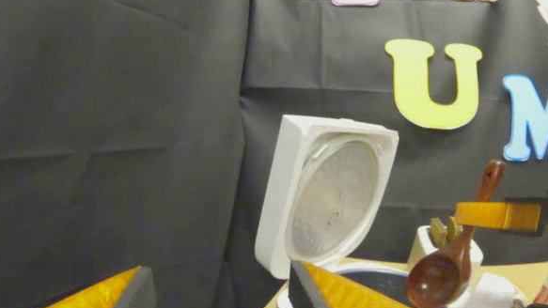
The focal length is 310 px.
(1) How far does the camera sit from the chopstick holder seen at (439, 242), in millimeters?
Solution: 582 millimeters
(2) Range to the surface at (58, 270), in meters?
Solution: 0.497 meters
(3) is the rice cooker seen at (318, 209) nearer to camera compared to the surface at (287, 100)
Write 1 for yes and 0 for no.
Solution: 1
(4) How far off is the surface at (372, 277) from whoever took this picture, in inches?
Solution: 19.4 inches
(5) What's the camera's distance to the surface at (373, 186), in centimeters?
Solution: 51.0 centimeters
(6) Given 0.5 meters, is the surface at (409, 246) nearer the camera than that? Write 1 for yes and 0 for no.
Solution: 0
